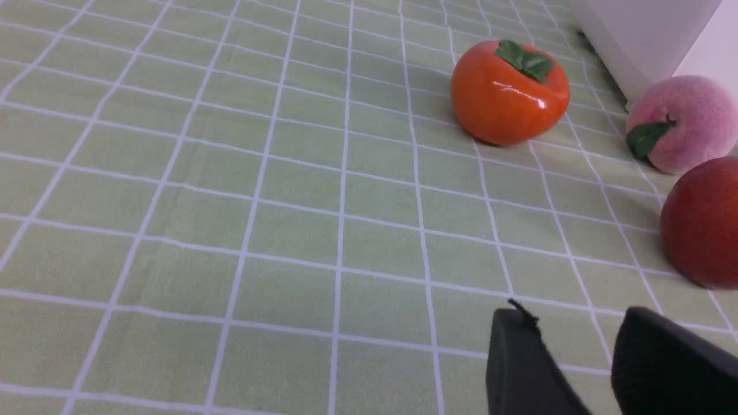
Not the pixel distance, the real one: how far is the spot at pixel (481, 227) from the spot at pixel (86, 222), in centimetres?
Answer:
About 20.5 centimeters apart.
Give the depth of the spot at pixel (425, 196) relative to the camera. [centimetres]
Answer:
The depth is 31.3 centimeters.
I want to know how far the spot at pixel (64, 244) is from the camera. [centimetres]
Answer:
The camera is 22.2 centimeters from the spot at pixel (64, 244).
